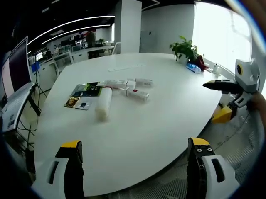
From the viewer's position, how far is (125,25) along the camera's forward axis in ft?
6.636

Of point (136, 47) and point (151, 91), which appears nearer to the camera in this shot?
point (151, 91)

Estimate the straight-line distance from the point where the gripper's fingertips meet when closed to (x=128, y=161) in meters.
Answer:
0.100

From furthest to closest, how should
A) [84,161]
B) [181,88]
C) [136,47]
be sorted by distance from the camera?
[136,47]
[181,88]
[84,161]

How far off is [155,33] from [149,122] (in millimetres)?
3374

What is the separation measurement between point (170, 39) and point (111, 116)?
2.983m

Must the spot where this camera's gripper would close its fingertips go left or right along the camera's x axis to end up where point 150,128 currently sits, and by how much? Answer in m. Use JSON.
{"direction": "right", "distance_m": 0.049}

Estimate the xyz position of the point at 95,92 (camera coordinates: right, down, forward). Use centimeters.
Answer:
(-17.2, -2.9, 36.0)

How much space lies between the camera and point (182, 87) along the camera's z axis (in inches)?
17.25

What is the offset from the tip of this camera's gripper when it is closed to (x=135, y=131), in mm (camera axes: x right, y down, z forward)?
(4, 36, 108)

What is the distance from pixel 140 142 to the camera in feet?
0.675

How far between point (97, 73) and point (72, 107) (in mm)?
330

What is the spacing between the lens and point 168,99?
1.137 ft

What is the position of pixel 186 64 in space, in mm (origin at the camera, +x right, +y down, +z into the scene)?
(618, -424, 866)

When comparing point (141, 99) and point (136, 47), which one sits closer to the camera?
point (141, 99)

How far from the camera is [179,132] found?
22.7 centimetres

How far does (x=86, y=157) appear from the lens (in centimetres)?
15.8

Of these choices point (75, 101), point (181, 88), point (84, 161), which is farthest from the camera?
point (181, 88)

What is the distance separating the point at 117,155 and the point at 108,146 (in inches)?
1.36

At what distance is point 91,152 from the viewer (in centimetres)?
17.1

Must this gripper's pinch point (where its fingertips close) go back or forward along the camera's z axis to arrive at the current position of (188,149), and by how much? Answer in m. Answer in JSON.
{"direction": "back", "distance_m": 0.044}

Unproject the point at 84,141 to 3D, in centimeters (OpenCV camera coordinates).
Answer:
(-13.5, 11.5, 19.1)

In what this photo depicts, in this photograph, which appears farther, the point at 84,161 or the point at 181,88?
the point at 181,88

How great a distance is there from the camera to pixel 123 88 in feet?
1.200

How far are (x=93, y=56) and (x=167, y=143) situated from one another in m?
3.703

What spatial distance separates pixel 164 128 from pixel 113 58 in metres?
0.899

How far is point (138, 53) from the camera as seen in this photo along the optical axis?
112.1cm
